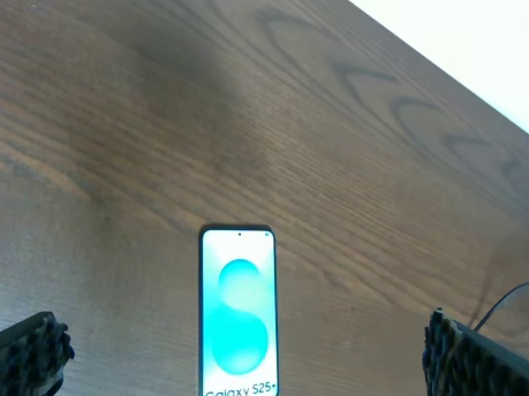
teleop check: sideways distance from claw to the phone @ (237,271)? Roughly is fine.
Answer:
left 1 cm
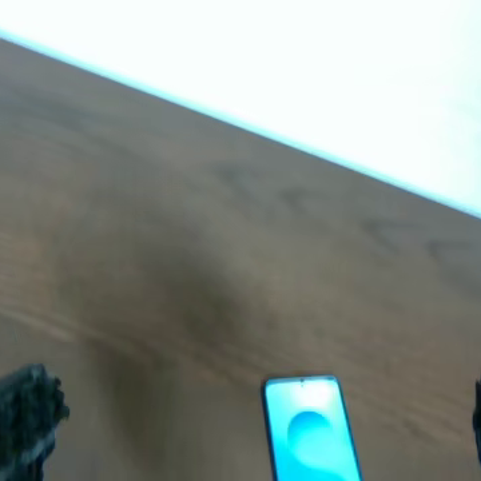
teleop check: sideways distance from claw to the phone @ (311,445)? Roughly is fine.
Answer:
right 3 cm
